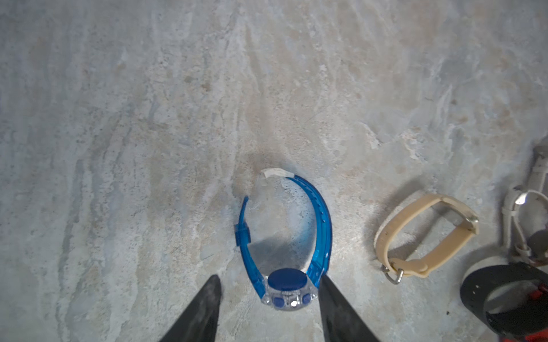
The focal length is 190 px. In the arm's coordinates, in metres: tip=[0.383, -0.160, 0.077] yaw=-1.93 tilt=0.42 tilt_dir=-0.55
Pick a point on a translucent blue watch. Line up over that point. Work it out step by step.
Translucent blue watch: pixel (285, 284)
Spot straight below the gripper: (263, 235)
Offset right in the picture ~ 0.014 m
Offset up in the picture ~ -0.023 m
Picture right, in the arm's axes = (cos(yaw), sin(yaw)) = (cos(-1.93), sin(-1.93)) = (-0.352, -0.936)
Picture up, in the arm's axes = (-sin(yaw), cos(yaw)) = (0.936, -0.352)
Move = offset right * picture right + offset up * picture up = 0.014 * (-0.352, -0.936) + (-0.023) * (0.936, -0.352) = (-0.026, -0.005) m
New position = tip + move = (0.383, -0.160) + (-0.026, -0.005) = (0.357, -0.165) m
Length of the move = sqrt((-0.026)**2 + (-0.005)**2) = 0.026 m
Lined up to begin with (within 0.02 m)? 0.026 >= 0.02, so no
